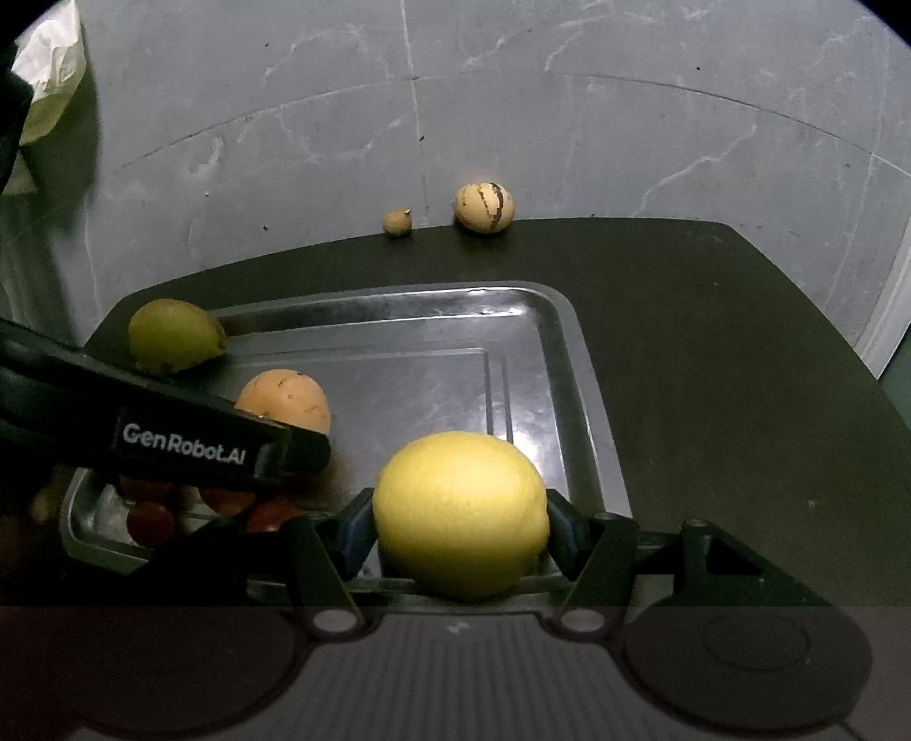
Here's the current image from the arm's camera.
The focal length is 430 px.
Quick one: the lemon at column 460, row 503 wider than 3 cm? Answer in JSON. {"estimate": true}
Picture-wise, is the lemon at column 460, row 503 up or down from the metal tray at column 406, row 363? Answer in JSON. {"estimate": "down"}
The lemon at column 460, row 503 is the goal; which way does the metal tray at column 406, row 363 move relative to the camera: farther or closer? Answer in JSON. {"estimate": "closer"}
